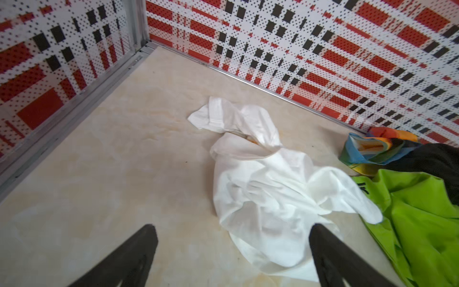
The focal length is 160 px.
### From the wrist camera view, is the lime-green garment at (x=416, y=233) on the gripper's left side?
Nope.

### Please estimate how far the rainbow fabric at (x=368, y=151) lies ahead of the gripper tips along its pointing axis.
25.9 cm.

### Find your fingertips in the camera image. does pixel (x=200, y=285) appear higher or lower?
Lower.

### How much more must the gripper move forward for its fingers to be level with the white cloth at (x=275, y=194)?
12.3 cm.

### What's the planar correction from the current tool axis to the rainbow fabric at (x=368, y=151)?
32.2 cm to the right, 9.9 cm down.

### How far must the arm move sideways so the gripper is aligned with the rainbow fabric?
32.2 cm to the right.

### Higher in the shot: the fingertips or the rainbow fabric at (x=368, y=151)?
The rainbow fabric at (x=368, y=151).

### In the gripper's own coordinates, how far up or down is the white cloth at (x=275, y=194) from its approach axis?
8.9 cm down.

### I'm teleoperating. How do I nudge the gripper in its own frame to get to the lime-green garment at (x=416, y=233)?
35.0 cm to the right, 19.2 cm down, 13.1 cm forward.

